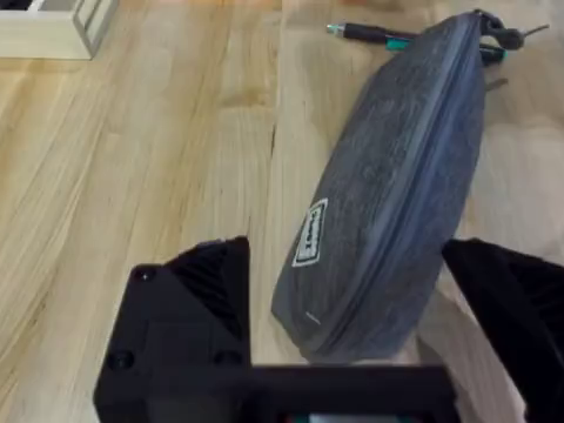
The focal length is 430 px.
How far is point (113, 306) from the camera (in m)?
0.266
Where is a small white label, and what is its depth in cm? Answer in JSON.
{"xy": [309, 241], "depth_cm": 22.7}
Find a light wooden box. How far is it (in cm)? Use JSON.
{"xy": [54, 31], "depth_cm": 35.8}
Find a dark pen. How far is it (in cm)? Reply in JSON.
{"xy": [354, 31], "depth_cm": 36.2}
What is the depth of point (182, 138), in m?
0.329
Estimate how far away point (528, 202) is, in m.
0.279
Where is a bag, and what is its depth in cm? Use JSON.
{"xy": [354, 289], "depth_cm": 18.4}
